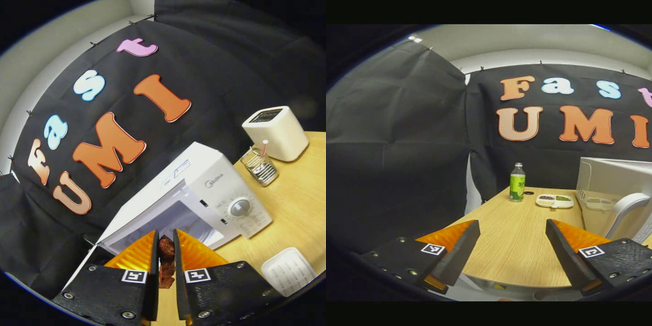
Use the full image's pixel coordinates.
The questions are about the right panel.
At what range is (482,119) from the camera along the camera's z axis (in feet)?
3.730

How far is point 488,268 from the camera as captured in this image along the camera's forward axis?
0.716 ft

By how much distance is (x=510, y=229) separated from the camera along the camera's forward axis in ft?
1.255

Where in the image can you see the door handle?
(623, 212)

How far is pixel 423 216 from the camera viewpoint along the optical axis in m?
0.771

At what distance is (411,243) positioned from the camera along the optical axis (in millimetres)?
77

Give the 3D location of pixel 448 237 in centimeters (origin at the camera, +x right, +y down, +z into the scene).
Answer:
(-3.7, 7.1, 10.5)

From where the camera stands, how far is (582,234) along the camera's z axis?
0.293 feet

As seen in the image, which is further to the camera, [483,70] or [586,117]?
[483,70]

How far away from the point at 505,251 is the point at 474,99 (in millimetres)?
1221

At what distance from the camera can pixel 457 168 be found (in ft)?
3.469

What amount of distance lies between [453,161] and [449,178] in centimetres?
13.7

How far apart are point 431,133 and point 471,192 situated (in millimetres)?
662

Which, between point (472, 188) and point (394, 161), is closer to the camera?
point (394, 161)

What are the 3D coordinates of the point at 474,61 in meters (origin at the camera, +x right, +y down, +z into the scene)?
(-0.222, -1.269, 1.217)

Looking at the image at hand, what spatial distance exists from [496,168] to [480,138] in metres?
0.302

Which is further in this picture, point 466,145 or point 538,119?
point 466,145

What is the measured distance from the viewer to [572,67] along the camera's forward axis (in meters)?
0.784

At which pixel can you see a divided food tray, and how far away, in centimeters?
(556, 201), 59.1 centimeters

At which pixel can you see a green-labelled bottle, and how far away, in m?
(516, 181), 0.604 m
